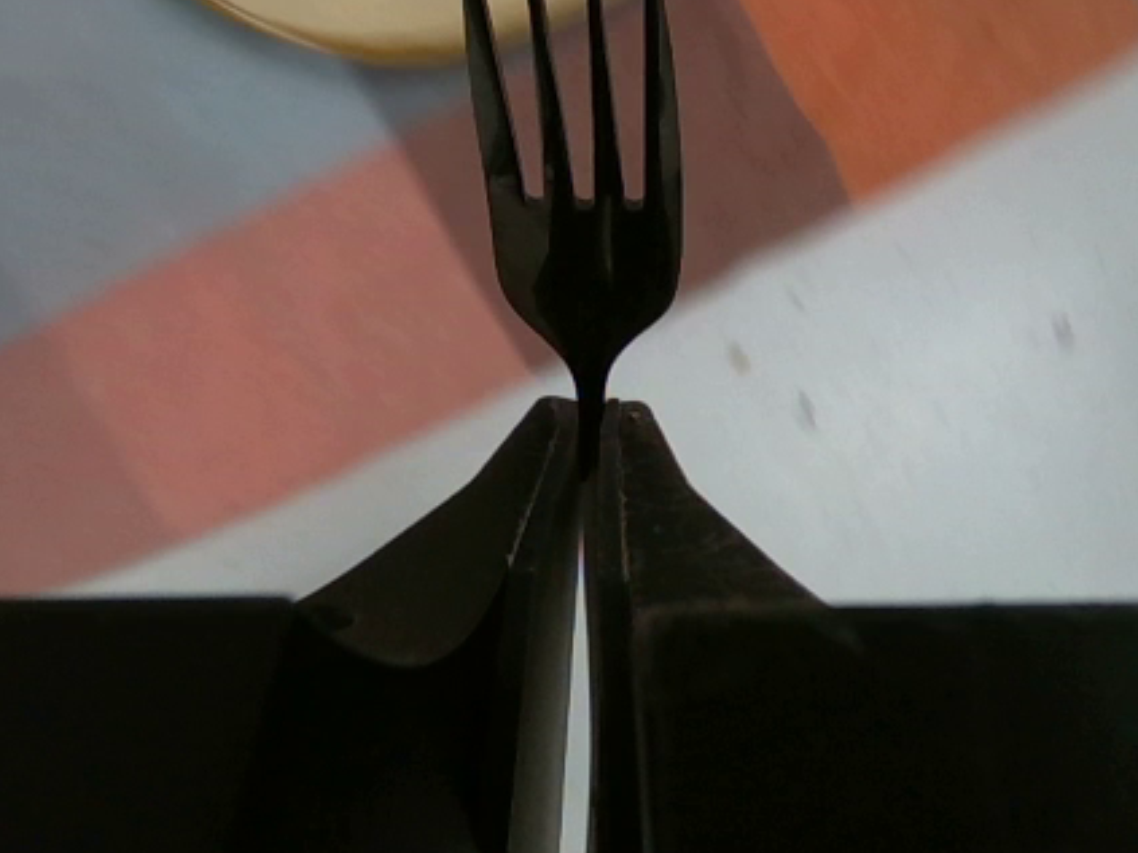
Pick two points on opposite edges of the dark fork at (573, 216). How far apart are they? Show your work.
Actual size ~ 2.4 cm
Edge pixels: (493, 223), (678, 207)
Apparent size = sqrt((678 - 493)**2 + (223 - 207)**2) = 186 px
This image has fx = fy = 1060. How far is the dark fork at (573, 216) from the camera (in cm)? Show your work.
Depth = focal length * actual size / apparent size = 1060 * 2.4 / 186 = 13.7 cm
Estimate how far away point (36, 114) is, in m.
0.263
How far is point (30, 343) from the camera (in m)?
0.268
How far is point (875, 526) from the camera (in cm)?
33.1
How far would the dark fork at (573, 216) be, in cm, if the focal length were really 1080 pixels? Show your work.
Depth = focal length * actual size / apparent size = 1080 * 2.4 / 186 = 13.9 cm
